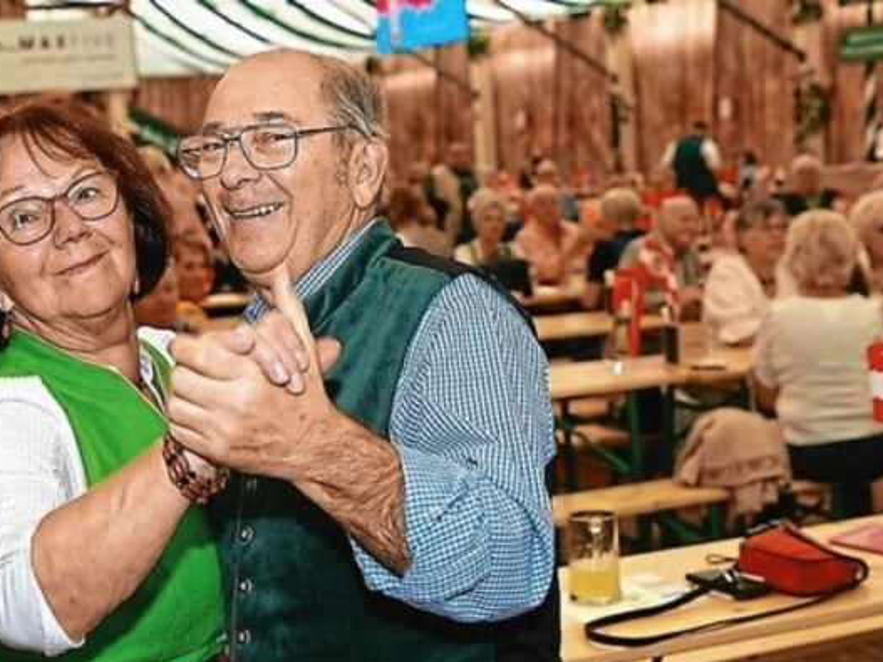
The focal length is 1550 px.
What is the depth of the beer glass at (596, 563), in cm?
257.2
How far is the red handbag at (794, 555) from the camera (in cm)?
260.4
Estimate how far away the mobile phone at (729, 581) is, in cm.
262.1
